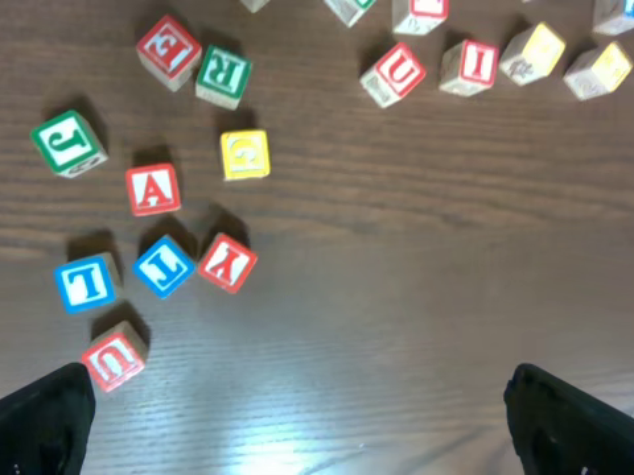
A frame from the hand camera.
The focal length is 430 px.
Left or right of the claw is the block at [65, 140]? Left.
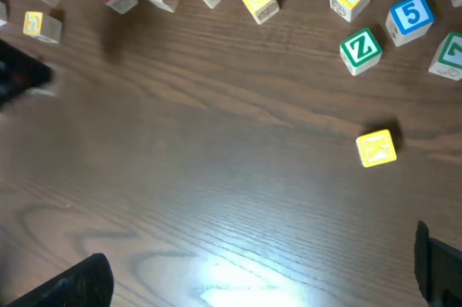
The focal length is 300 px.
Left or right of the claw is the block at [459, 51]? Right.
